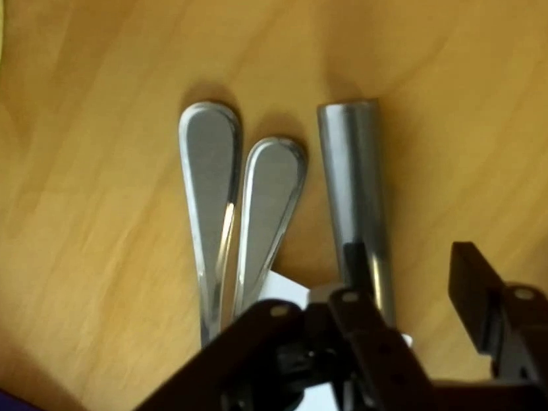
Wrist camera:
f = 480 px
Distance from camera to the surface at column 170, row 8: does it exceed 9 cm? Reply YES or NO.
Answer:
YES
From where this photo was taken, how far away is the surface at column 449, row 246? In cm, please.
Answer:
19.2 cm
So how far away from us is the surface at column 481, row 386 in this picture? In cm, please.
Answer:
9.1 cm
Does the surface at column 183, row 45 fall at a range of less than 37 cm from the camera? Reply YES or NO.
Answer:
YES
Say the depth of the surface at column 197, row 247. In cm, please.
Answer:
20.2 cm
